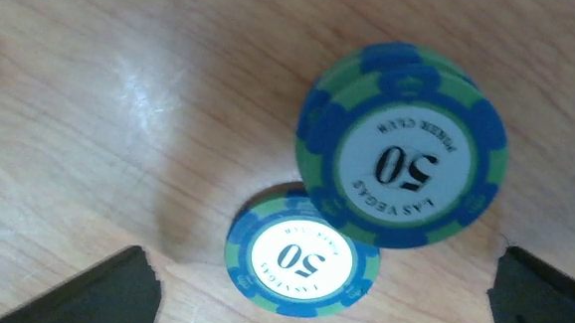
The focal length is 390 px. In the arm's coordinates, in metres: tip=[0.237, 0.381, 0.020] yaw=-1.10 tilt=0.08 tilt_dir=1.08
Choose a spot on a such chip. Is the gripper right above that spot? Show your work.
Such chip: pixel (296, 267)
Where the gripper would land: (323, 257)
Offset right in the picture ≈ -0.007 m
Offset up in the picture ≈ -0.003 m
Picture right, in the arm's axes = (cos(yaw), sin(yaw)) = (cos(-1.10), sin(-1.10)) = (0.454, -0.891)
Picture up, in the arm's axes = (-sin(yaw), cos(yaw)) = (0.891, 0.454)
Move = offset right · picture right + offset up · picture up = -0.007 · (0.454, -0.891) + (-0.003) · (0.891, 0.454) = (-0.006, 0.005) m
Target = tip + move = (0.237, 0.381) + (-0.006, 0.005) = (0.231, 0.386) m
Length of the move = √((-0.006)² + 0.005²) = 0.008 m
Lined up (within 0.02 m)? 0.008 < 0.02, so yes
